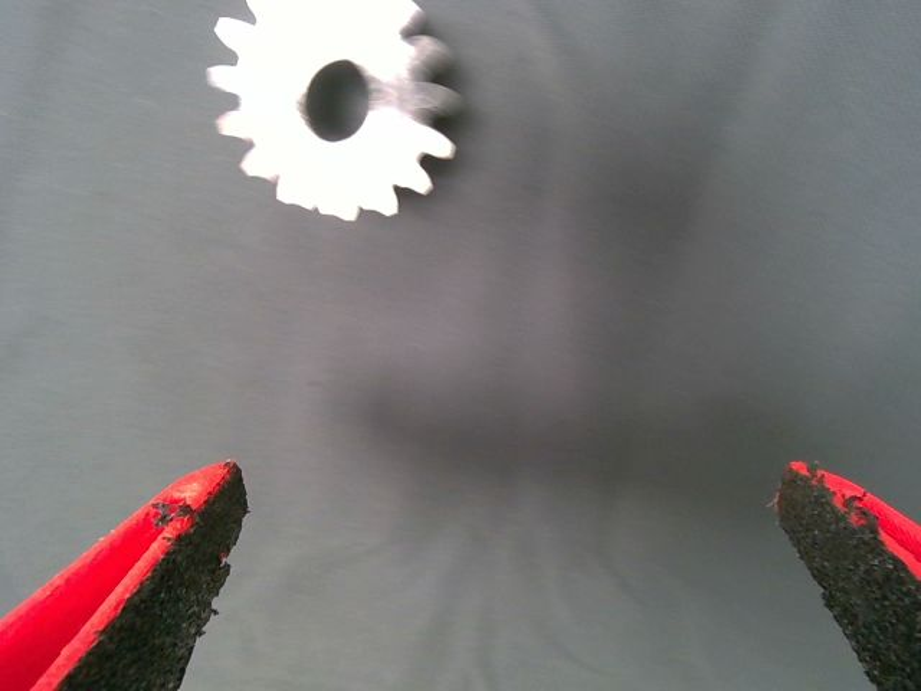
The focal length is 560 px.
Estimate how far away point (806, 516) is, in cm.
9.0
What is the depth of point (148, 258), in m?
0.136
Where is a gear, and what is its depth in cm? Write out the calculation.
Pixel: (347, 176)
Edge pixels: (236, 110), (449, 110)
Size in pixels = 449 - 236 = 213 px
Actual size: about 4.4 cm
Distance from the camera = focal length * actual size / size in pixels = 560 * 4.4 / 213 = 11.6 cm
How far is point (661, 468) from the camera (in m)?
0.162
